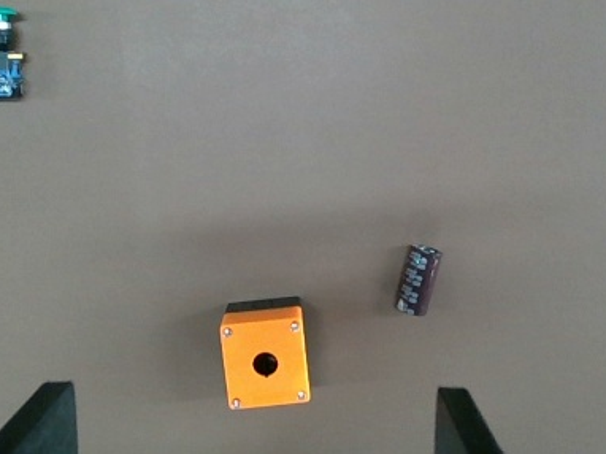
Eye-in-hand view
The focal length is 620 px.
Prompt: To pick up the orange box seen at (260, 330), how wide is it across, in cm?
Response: approx. 7.2 centimeters

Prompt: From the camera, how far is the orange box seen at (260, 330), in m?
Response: approx. 0.533 meters

